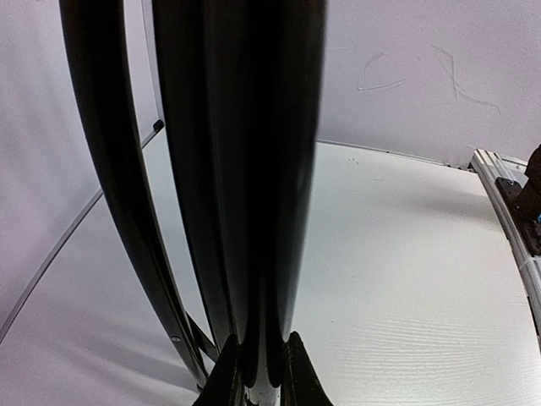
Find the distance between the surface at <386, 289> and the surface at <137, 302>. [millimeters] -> 303 millimeters
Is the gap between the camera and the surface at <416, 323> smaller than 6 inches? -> no
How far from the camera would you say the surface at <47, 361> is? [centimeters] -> 23.3 centimeters
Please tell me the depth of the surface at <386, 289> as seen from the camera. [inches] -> 12.6 inches
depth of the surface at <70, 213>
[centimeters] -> 39.9 centimeters
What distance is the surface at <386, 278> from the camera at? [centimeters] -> 33.2 centimeters
